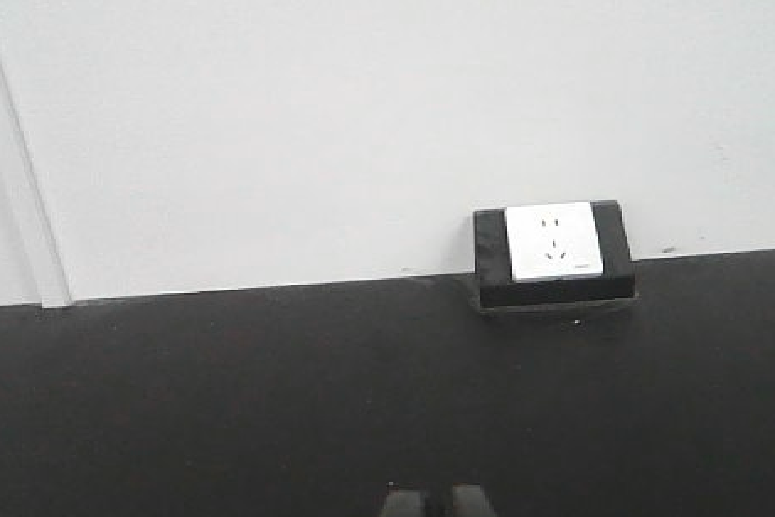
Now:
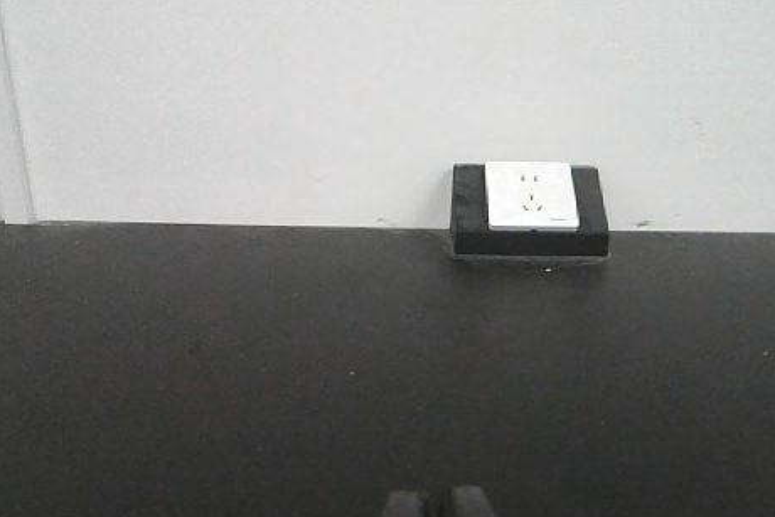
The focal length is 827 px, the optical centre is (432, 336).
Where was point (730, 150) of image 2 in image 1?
[754, 171]
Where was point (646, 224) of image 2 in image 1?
[671, 250]
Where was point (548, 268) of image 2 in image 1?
[576, 319]
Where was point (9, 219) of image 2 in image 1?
[46, 303]
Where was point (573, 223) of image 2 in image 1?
[597, 268]
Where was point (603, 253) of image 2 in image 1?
[630, 294]
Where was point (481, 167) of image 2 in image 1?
[500, 213]
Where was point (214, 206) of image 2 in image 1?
[241, 270]
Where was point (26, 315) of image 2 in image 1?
[75, 430]
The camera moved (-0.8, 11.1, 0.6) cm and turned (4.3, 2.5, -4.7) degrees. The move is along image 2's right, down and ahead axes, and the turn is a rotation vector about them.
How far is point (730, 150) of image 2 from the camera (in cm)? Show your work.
Match in image 1: (754, 171)
Lens distortion: small
Without the rotation = (754, 171) rotated by (-4.3, -2.5, 4.7) degrees = (719, 261)
Shift in y = 261 - 150 = 111 px
Pixels from centre = 261 - 336 = -75 px
Depth = (focal length · move down - pixels from centre · move ahead) / shift = (827 · 11.1 - (-75) · 0.6) / 111 = (9179.7 - (-45)) / 111 = 9224.7 / 111 = 83.1 cm
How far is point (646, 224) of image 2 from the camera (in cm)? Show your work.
Match in image 1: (671, 250)
Lens distortion: small
Without the rotation = (671, 250) rotated by (-4.3, -2.5, 4.7) degrees = (635, 331)
Shift in y = 331 - 224 = 107 px
Pixels from centre = 331 - 336 = -5 px
Depth = (focal length · move down - pixels from centre · move ahead) / shift = (827 · 11.1 - (-5) · 0.6) / 107 = (9179.7 - (-3)) / 107 = 9182.7 / 107 = 85.8 cm
